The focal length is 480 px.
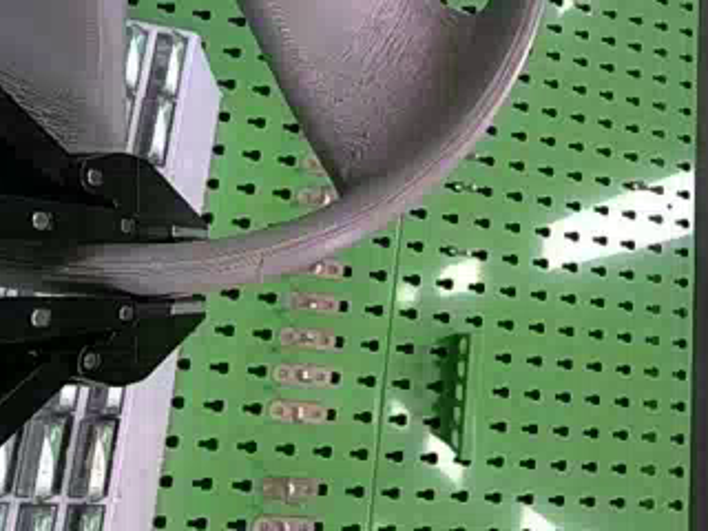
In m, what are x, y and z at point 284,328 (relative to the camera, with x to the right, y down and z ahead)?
(-0.094, 0.087, 0.668)

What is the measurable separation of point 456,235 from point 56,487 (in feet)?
1.824

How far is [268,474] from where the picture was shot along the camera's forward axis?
0.642 metres

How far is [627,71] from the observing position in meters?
0.766

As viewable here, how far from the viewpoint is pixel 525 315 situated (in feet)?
2.292

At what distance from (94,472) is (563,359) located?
1.993ft

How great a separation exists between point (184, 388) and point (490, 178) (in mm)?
528

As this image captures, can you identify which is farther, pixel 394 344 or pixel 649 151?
pixel 649 151

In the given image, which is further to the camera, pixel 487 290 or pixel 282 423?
pixel 487 290

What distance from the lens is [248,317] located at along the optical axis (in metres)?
0.667

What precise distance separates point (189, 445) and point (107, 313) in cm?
58.9

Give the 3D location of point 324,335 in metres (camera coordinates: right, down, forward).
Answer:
(-0.040, 0.097, 0.671)

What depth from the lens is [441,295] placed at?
69.2 centimetres

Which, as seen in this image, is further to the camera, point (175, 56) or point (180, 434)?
point (180, 434)

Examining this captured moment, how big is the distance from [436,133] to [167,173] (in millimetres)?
447

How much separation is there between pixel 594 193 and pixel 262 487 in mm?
657

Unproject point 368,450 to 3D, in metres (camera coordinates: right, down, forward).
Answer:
(0.021, 0.255, 0.656)

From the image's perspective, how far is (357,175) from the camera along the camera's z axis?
6.23 inches

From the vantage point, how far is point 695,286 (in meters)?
0.801

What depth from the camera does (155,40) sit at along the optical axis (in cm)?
54.8

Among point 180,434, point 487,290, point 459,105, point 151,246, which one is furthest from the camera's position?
point 487,290

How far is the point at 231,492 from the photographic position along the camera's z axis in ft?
2.085

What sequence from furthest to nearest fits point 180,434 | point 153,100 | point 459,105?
1. point 180,434
2. point 153,100
3. point 459,105
